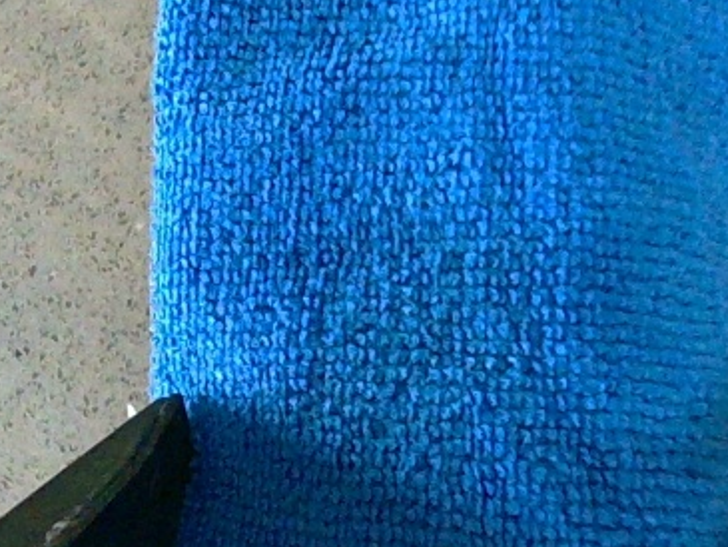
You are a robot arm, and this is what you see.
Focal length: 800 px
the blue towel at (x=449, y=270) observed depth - 91 millimetres
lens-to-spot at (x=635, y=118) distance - 93 millimetres
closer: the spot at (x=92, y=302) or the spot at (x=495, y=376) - the spot at (x=495, y=376)
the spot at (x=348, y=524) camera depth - 91 millimetres
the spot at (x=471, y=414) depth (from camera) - 88 millimetres
